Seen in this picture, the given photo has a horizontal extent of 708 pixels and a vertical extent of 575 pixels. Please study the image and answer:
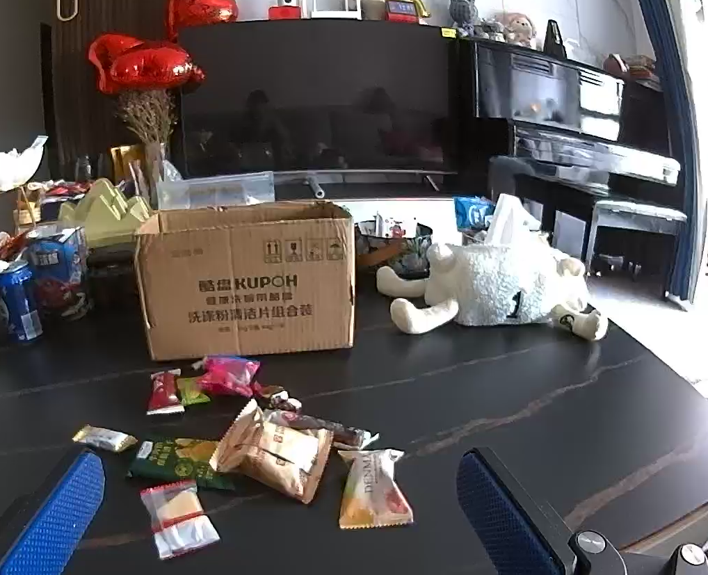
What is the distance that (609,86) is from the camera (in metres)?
1.81

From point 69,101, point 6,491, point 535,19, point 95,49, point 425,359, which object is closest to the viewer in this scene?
point 6,491

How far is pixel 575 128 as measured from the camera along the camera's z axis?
1.87 meters

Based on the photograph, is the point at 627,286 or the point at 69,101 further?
the point at 627,286

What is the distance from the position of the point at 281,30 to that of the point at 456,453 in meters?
1.79

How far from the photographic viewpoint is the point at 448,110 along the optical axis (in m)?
1.86

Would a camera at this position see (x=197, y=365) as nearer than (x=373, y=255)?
Yes

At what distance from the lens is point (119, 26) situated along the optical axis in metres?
1.49

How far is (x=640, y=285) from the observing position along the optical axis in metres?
2.10

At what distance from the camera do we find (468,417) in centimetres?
38.8

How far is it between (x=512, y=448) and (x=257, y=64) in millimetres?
1766

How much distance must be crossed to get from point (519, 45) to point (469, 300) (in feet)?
6.14

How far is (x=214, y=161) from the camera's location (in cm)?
175.4

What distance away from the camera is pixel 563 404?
0.41 m

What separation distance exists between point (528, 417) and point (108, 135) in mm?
1999

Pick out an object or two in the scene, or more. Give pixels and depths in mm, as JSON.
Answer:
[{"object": "green packet", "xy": [179, 460], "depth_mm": 299}, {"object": "gold packet", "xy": [104, 438], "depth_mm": 311}, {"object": "yellow packet", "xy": [371, 492], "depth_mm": 280}, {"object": "pink packet", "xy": [232, 374], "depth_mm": 401}, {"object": "white plush toy", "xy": [496, 284], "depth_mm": 543}, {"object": "open cardboard box", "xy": [249, 287], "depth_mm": 439}]

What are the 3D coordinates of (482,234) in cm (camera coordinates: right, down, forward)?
(21.5, -8.9, 68.9)

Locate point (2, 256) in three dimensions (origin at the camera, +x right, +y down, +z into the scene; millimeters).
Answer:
(-517, -58, 480)
